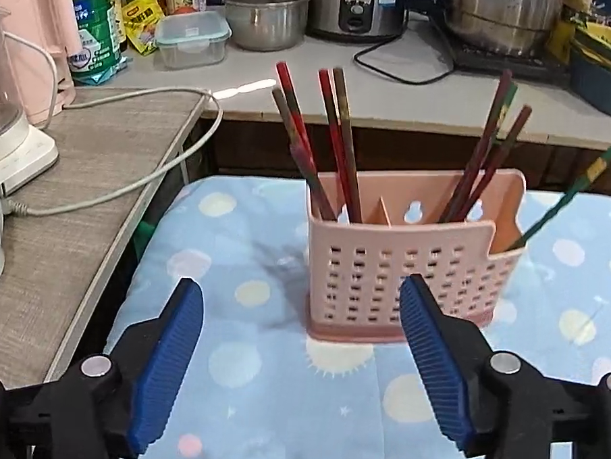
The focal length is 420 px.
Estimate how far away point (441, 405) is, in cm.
7.5
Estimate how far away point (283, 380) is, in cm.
32.5
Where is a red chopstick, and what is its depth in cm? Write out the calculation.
Location: (284, 81)
Edge pixels: (279, 61), (306, 149)
Size in pixels = √((306 - 279)² + (149 - 61)²) = 92 px
Physical size ≈ 6.9 cm
Distance = focal length × physical size / size in pixels = 420 × 6.9 / 92 = 31.5 cm
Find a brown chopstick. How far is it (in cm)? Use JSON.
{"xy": [356, 197], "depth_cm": 32.2}
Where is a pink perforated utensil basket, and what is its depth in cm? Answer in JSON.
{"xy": [359, 264], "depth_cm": 30.5}
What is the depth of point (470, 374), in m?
0.071
